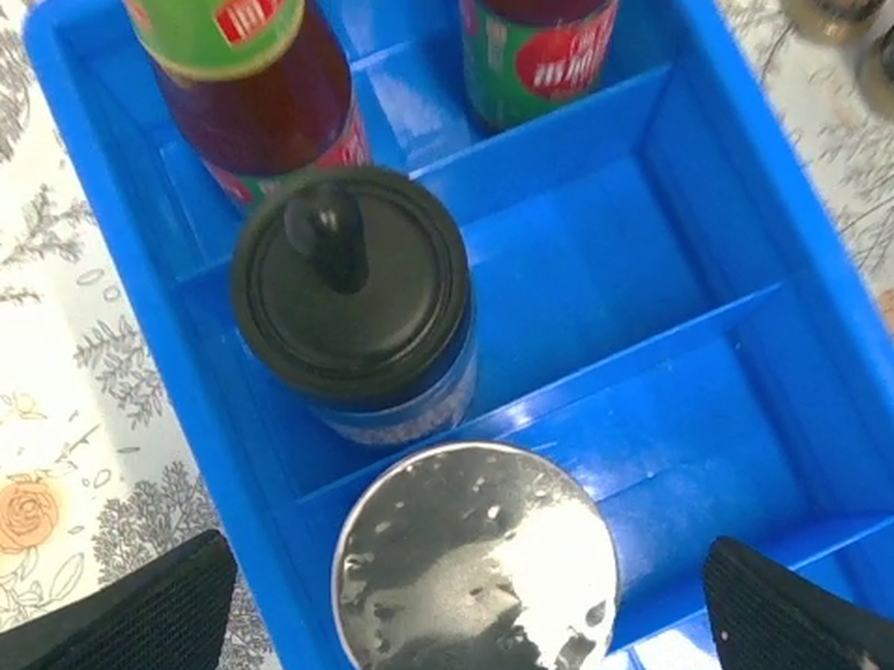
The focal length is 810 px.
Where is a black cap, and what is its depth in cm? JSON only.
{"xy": [348, 270], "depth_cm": 18.7}
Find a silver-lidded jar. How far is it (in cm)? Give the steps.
Position in the image: (475, 553)
Opposite edges: (333, 587), (616, 587)
Size in pixels = 616 - 333 = 283 px
True size ≈ 5.4 cm
Distance from the camera = focal length × true size / size in pixels = 810 × 5.4 / 283 = 15.5 cm
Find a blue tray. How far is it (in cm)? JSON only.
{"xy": [691, 365], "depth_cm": 31.2}
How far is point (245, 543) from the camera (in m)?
0.23
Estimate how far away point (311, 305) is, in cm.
20.0
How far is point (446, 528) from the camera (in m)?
0.15
